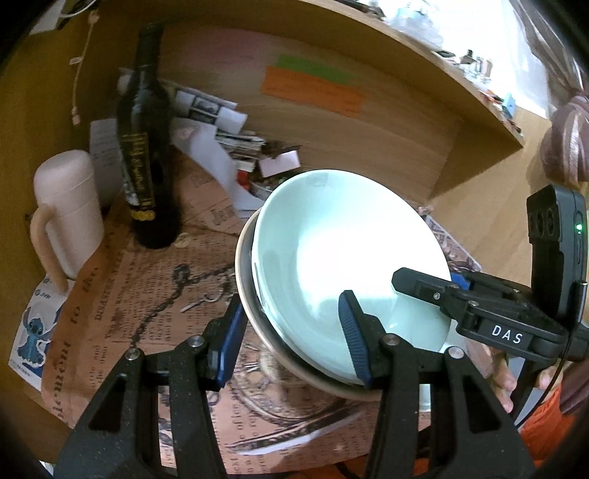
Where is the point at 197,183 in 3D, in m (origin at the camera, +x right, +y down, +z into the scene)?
(-0.139, -0.077, 0.295)

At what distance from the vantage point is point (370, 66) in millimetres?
351

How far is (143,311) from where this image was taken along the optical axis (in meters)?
0.19

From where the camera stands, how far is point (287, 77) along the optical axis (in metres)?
0.36

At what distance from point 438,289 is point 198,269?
0.823ft

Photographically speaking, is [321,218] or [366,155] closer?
[321,218]

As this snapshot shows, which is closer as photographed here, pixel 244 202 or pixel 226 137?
pixel 226 137

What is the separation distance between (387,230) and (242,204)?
257 millimetres

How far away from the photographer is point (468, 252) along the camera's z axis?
0.43m

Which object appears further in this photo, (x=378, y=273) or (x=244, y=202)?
(x=244, y=202)

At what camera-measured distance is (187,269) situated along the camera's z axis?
0.832ft

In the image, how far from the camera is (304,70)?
0.35 m

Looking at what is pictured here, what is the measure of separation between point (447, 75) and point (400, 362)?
347 mm

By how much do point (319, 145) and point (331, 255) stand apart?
361 mm

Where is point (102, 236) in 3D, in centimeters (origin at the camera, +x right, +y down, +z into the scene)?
(-23.5, -0.1, 20.3)

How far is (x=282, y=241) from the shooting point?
0.481 feet

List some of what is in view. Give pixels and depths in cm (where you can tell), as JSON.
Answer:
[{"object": "brown-rimmed bowl", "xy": [254, 324]}, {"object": "pink thermos mug", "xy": [66, 206]}, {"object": "wooden back wall", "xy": [368, 147], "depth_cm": 47.9}, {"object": "dark wine bottle", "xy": [147, 154], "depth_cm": 19.8}]

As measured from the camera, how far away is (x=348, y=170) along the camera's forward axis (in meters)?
0.51
